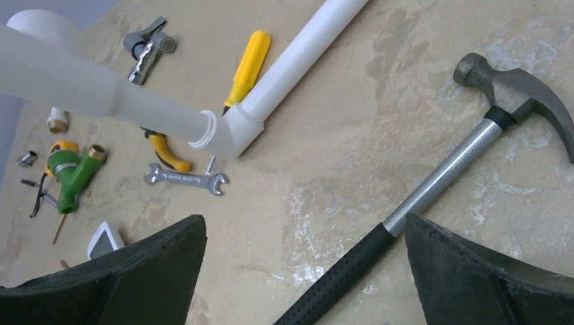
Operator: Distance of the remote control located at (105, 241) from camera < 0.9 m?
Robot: Yes
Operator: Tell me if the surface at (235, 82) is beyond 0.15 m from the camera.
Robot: Yes
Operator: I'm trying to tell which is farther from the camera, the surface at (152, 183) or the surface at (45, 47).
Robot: The surface at (152, 183).
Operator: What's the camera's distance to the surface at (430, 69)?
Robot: About 0.227 m from the camera.
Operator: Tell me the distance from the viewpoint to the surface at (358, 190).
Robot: Somewhere near 0.235 m.
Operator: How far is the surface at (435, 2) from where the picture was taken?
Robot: The surface at (435, 2) sits about 0.237 m away.
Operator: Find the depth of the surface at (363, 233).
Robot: The depth is 0.225 m.
